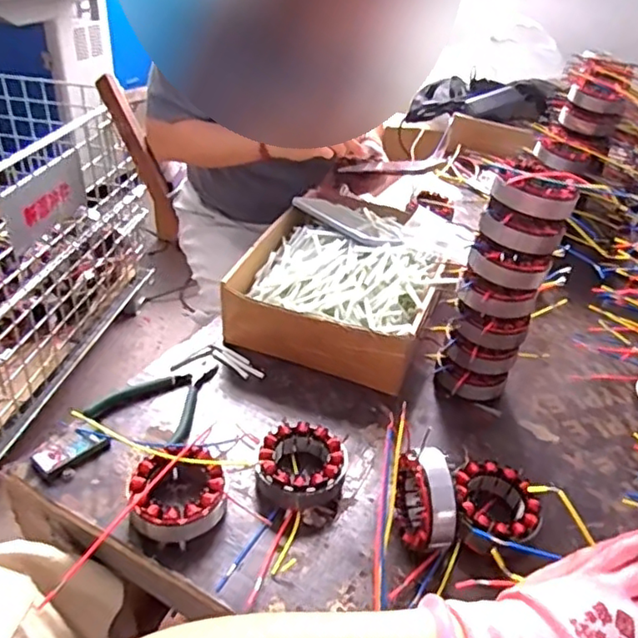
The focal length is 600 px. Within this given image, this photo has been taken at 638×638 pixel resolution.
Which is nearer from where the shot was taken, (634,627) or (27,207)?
(634,627)

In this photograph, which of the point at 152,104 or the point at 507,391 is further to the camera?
the point at 152,104

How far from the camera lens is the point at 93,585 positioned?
22.01 inches

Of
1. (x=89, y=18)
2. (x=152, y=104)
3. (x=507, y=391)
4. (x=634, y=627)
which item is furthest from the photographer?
(x=89, y=18)

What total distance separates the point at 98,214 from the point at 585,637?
1.285 meters

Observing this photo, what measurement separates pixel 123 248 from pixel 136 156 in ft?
0.773

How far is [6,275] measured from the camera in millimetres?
1109

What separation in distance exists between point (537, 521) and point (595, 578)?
172 millimetres

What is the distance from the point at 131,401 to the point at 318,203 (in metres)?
0.402

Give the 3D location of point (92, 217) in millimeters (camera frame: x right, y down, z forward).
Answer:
(-504, -228, 1356)

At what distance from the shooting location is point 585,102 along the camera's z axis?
94.1 cm

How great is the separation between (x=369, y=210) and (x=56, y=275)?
0.743 m

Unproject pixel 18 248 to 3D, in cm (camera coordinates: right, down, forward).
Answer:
(-55.2, -13.2, 112.8)

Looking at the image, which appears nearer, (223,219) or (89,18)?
(223,219)

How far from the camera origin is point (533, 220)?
0.616 m

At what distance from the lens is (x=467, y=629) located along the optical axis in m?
0.353

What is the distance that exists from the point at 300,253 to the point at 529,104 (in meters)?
0.822

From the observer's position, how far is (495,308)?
2.113 feet

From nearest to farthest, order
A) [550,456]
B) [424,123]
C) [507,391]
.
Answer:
[550,456] → [507,391] → [424,123]

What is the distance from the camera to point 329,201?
0.914 m

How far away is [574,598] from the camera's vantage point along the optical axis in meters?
0.374

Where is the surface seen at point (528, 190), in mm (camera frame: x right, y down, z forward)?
(205, -126, 581)

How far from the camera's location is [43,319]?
1.261m
